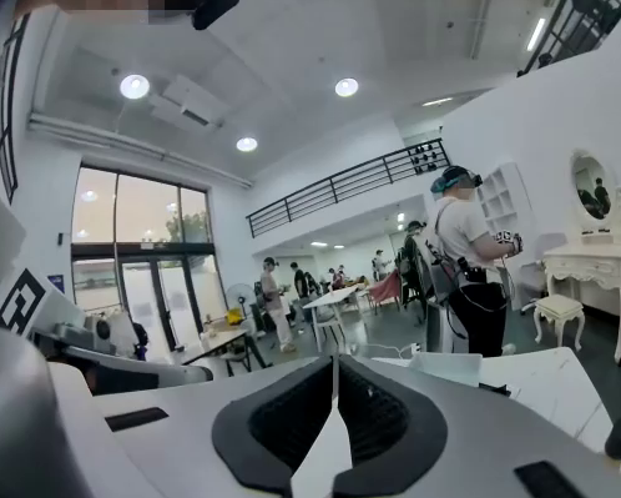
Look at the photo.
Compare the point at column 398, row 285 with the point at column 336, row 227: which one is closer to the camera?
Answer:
The point at column 398, row 285.
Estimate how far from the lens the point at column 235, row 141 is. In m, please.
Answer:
4.47m.
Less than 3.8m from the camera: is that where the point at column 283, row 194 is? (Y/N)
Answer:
N.
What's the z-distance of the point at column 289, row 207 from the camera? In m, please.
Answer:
5.11m.
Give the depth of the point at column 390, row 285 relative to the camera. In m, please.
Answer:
3.37m.
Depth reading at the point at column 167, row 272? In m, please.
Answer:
3.67m.
